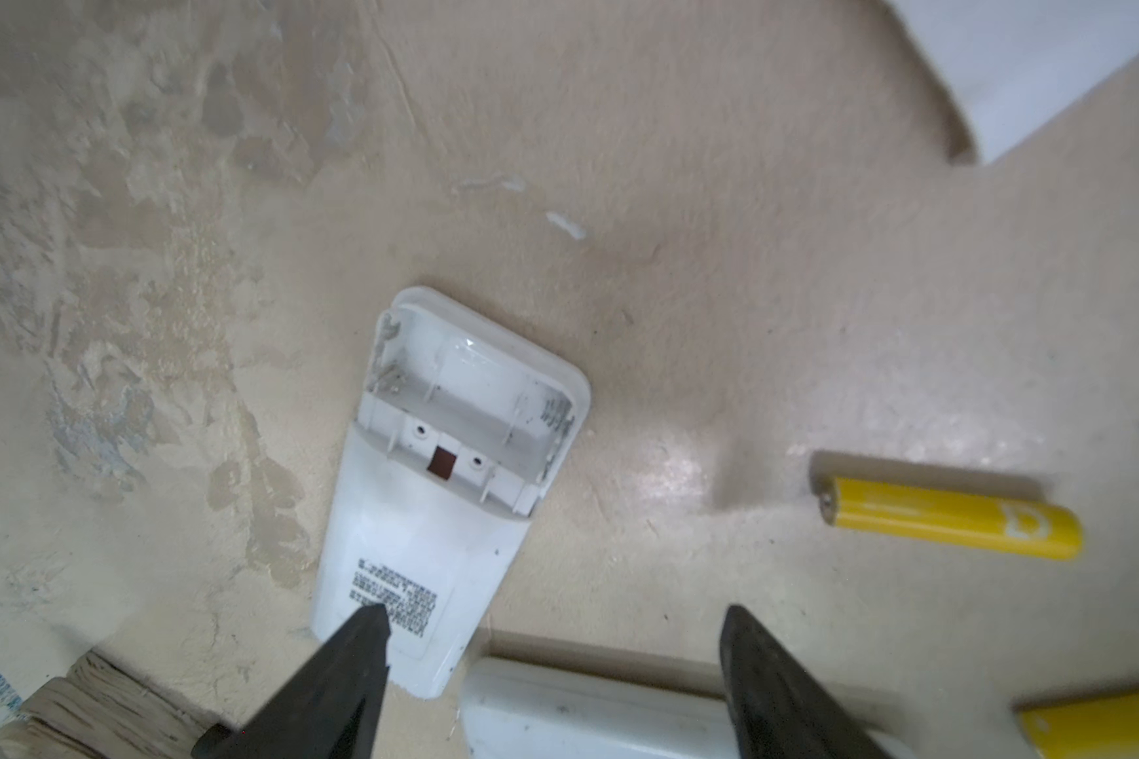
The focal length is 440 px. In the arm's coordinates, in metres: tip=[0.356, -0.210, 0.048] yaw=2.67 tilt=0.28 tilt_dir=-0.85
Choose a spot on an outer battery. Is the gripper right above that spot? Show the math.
Outer battery: at (944, 517)
Where the gripper would land: (576, 526)
Error right in the picture ≈ 0.079 m
Error up in the picture ≈ 0.024 m
Picture right, in the arm's axes = (cos(yaw), sin(yaw)) = (cos(2.67), sin(2.67)) = (-0.891, 0.454)
Picture up, in the arm's axes = (-sin(yaw), cos(yaw)) = (-0.454, -0.891)
Move = error right × picture right + error up × picture up = 0.079 × (-0.891, 0.454) + 0.024 × (-0.454, -0.891) = (-0.081, 0.014) m
Goal = tip + move = (0.356, -0.210) + (-0.081, 0.014) = (0.275, -0.196) m
Length of the move = √((-0.081)² + 0.014²) = 0.082 m
Lined up (within 0.02 m)? 0.082 ≥ 0.02, so no
